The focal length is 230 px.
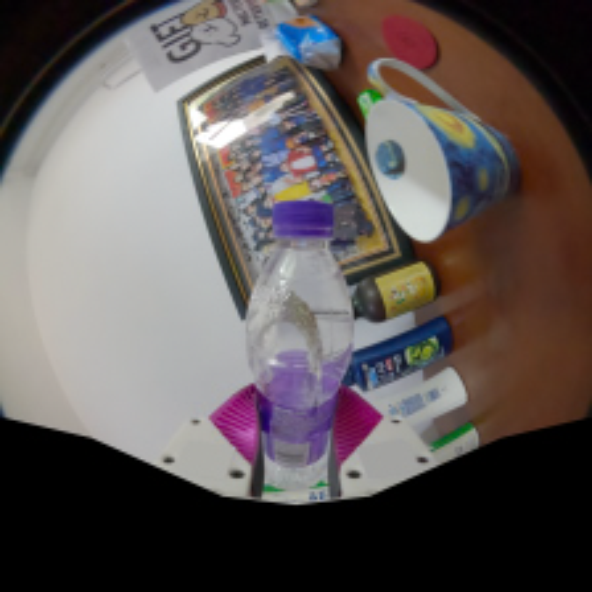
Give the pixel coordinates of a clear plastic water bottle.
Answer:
(297,331)

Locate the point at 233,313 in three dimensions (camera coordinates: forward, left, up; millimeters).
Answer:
(502, 142, -41)

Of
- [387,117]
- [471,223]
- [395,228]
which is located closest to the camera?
[387,117]

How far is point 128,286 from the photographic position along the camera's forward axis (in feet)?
1.70

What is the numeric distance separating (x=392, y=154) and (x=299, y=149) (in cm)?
28.3

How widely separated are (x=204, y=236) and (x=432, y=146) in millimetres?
477

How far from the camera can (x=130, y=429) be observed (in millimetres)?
601

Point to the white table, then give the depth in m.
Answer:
[107, 265], 0.514 m

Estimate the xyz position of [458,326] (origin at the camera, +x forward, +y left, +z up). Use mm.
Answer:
(282, -242, -48)

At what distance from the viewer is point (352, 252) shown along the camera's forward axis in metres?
0.39

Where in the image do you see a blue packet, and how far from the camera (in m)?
(410, 350), 0.309 m

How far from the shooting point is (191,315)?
20.20 inches

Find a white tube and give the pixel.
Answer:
[424, 403]

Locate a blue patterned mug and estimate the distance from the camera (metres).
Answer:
(445, 146), 0.071 metres

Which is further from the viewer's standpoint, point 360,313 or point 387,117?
point 360,313

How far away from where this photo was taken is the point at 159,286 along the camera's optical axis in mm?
509

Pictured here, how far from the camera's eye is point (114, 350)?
549mm

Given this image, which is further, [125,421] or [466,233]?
[125,421]

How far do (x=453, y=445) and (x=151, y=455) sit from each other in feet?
3.38

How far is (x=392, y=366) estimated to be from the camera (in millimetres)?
311

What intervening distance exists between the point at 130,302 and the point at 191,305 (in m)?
0.22

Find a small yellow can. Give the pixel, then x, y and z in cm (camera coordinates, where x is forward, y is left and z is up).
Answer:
(403, 286), at (30.5, -15.0, 1.1)

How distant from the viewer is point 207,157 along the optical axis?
40.2 centimetres
